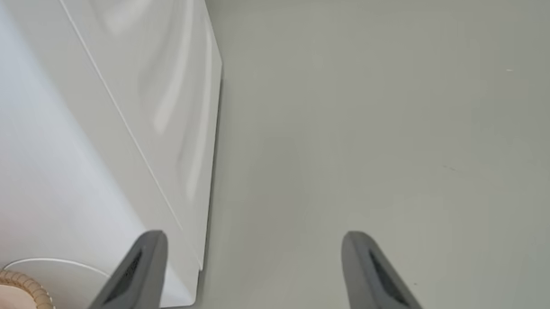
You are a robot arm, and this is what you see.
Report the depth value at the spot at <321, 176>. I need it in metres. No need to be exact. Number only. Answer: 0.56
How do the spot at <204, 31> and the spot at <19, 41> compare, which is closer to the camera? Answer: spot at <19, 41>
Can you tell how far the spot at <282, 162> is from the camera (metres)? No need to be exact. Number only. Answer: 0.59
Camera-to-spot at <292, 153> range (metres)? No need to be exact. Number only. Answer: 0.60
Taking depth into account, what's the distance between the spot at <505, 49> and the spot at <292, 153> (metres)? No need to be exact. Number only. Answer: 0.35
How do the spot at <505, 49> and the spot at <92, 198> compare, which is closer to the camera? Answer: spot at <92, 198>
